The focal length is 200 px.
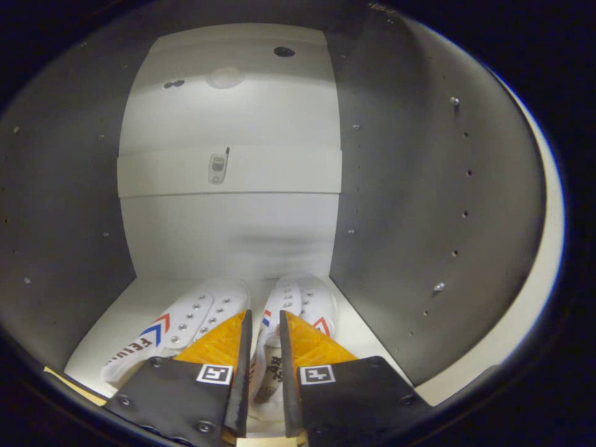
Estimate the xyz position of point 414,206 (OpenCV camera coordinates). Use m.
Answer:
(0.100, -0.017, 0.153)

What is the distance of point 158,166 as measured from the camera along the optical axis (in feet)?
0.72

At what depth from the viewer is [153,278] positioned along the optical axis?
0.26m

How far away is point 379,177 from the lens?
0.656ft

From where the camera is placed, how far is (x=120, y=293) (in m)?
0.20

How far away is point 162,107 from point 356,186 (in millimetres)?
302

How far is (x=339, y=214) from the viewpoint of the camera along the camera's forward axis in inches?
11.51

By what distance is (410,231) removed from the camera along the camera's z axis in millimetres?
159

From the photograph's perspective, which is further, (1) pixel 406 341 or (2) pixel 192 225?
(2) pixel 192 225

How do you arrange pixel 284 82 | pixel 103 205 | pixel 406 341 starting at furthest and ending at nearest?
pixel 284 82
pixel 103 205
pixel 406 341

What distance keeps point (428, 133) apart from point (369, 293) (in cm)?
19.8

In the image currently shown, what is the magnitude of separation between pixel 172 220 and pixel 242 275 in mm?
139

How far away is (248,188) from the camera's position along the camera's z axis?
10.15 inches

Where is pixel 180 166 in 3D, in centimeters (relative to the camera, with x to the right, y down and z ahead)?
(-15.2, -9.0, 22.8)

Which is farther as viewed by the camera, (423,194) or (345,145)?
(345,145)

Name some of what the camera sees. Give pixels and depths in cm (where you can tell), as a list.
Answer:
- cabinet floor (131, 310): 17.5 cm
- open shoe cabinet (56, 205)
- back wall (229, 230): 26.7 cm

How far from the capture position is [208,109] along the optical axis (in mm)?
218

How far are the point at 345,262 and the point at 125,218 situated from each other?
1.098 feet
